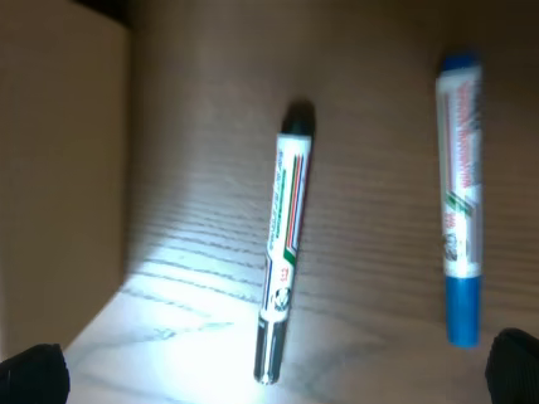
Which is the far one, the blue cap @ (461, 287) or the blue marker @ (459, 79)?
That's the blue cap.

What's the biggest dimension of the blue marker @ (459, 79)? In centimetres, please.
Approximately 13.7 cm.

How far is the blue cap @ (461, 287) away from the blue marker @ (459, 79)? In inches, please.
Estimated: 3.7 in.

